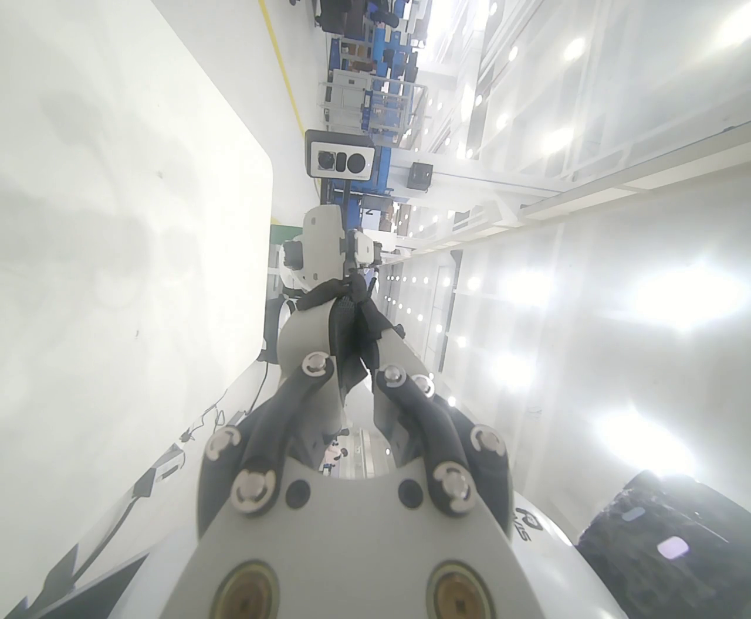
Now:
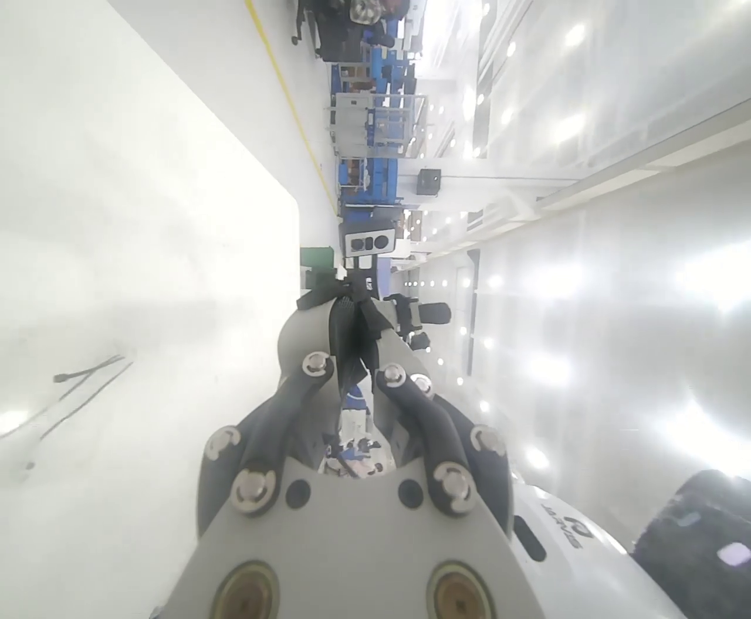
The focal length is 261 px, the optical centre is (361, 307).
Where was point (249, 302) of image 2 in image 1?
[197, 255]
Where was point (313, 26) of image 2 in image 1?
out of view
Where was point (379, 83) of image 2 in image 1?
[379, 66]
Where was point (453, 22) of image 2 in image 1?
[460, 15]
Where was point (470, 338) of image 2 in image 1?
[444, 336]
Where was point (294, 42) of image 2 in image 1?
[292, 3]
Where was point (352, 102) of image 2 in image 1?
[350, 81]
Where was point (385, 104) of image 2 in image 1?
[383, 89]
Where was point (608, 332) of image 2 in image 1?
[572, 340]
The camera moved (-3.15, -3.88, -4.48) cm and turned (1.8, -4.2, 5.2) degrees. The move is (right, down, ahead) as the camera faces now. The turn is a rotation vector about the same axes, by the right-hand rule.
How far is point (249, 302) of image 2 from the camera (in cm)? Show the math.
In image 1: (197, 255)
Lens distortion: small
With the camera's turn undone = (197, 255) rotated by (-1.8, 4.2, -5.2) degrees = (220, 279)
Shift in x = 220 - 249 = -29 px
Pixels from centre = 220 - 361 = -141 px
Depth = (focal length * move right - pixels from centre * move ahead) / shift = (261 * (-3.15) - (-141) * (-4.48)) / (-29) = (-822.15 - 631.68) / (-29) = -1453.83 / (-29) = 50.1 cm
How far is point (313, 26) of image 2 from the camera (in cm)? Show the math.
In image 1: out of view, so can't triangulate
Depth by eye ≈ 285.0 cm
